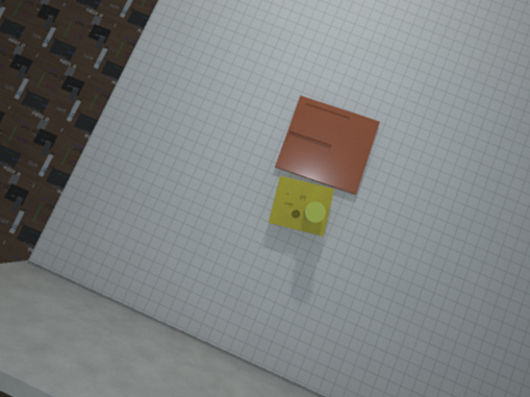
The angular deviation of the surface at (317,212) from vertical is 90 deg.
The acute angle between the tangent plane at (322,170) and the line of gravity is 90 deg.
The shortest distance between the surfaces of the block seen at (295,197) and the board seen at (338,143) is 7 millimetres.
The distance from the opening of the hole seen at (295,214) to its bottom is 31 millimetres.
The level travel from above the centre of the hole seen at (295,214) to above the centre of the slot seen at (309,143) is 165 millimetres.
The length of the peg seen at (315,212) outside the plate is 65 millimetres.
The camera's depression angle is 84 deg.
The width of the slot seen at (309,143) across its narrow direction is 25 millimetres.
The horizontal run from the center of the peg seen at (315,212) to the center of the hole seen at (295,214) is 37 millimetres.
